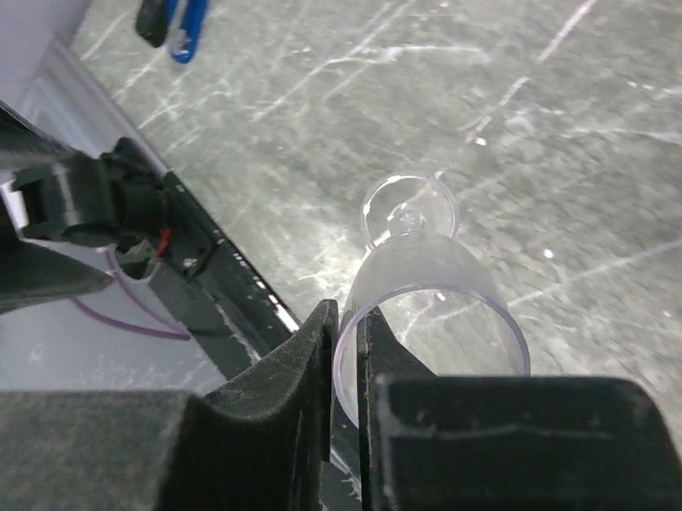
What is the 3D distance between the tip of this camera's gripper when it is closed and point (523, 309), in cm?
28.6

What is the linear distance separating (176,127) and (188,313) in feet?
0.725

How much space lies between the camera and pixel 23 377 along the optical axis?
0.722 m

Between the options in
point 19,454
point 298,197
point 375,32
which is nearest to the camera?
point 19,454

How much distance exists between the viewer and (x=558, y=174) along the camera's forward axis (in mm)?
369

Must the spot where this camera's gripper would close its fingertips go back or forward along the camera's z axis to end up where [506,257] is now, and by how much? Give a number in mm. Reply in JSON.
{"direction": "forward", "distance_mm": 243}

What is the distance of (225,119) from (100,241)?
0.183 metres

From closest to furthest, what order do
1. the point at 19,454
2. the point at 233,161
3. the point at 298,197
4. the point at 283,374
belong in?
1. the point at 19,454
2. the point at 283,374
3. the point at 298,197
4. the point at 233,161

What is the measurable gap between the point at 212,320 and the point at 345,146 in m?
0.253

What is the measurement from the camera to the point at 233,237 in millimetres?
527

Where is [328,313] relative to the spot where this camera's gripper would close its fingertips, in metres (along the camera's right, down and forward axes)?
(-0.007, -0.001, -0.012)

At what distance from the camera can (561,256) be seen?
0.372 meters

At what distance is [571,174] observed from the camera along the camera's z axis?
0.365 metres

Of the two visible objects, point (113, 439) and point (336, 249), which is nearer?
point (113, 439)

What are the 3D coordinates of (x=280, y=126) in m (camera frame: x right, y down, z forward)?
(-0.063, -0.136, 0.489)

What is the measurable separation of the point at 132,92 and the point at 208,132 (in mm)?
136

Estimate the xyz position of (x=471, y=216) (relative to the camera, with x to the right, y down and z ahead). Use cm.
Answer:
(11.6, -3.4, 40.4)

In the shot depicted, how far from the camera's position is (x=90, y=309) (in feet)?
2.114

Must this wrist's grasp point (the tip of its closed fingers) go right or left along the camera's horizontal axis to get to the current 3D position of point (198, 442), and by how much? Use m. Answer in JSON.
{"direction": "left", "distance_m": 0.016}

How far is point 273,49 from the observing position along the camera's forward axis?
0.488m

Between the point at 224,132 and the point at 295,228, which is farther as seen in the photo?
the point at 224,132

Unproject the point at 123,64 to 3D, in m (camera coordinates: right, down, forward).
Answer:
(-0.273, -0.240, 0.592)

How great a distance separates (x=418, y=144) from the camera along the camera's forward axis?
0.422 meters

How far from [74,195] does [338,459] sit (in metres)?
0.362

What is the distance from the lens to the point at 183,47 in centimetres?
53.4

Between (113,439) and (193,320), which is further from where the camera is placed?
(193,320)

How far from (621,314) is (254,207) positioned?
0.369 metres
